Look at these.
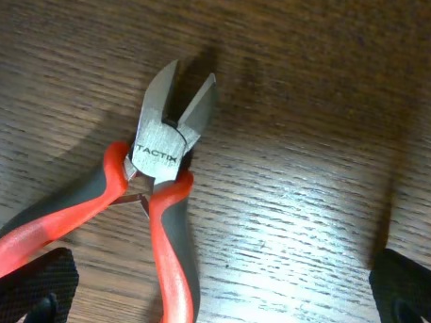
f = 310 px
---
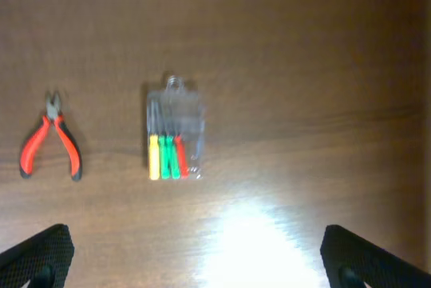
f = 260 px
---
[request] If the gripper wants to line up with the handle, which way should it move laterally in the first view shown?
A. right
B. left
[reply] B. left
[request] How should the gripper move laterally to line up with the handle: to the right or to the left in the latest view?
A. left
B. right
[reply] A. left
